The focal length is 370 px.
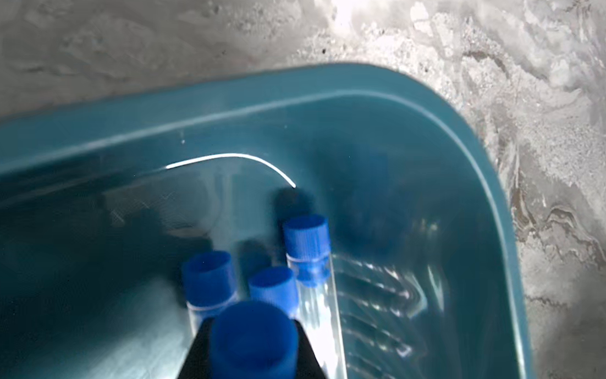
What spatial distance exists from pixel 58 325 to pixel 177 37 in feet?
0.273

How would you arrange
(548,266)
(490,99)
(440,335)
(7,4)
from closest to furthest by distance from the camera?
1. (7,4)
2. (440,335)
3. (490,99)
4. (548,266)

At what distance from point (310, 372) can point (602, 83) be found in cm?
29.1

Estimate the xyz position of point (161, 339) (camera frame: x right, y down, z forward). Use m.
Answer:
(-0.043, 0.041, 0.113)

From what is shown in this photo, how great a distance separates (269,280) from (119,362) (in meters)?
0.048

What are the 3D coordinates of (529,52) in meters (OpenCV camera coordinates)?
(0.125, -0.074, 0.217)

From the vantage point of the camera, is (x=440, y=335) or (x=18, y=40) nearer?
(x=18, y=40)

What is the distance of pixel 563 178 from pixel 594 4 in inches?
4.43

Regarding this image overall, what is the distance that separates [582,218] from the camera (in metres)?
0.264

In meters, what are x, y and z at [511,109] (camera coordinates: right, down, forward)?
(0.111, -0.042, 0.212)

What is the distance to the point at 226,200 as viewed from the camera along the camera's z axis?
0.117 metres

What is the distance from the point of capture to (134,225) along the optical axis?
10.3 centimetres

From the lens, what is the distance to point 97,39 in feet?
0.310

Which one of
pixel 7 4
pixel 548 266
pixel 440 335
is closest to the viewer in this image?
pixel 7 4

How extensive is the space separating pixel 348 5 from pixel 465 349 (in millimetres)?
116

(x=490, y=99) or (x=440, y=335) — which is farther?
(x=490, y=99)

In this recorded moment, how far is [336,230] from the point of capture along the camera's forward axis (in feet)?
0.450

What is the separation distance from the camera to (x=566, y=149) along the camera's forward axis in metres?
0.247

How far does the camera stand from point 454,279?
10.9 centimetres

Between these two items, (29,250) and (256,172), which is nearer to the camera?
(29,250)

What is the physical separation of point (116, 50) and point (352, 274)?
104 mm

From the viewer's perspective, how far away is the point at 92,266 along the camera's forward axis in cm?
9.8

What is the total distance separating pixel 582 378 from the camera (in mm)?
277
